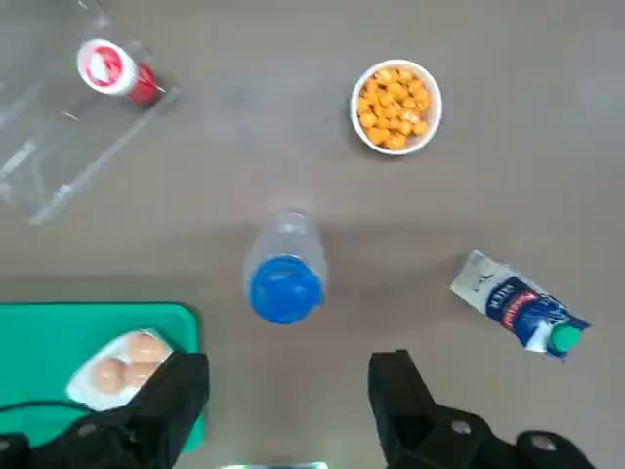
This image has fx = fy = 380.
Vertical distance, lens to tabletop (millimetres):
567
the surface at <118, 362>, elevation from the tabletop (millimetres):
34
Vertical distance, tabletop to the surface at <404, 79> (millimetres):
57
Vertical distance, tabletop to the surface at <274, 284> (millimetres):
251
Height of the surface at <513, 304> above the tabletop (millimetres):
151
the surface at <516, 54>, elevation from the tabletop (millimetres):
0
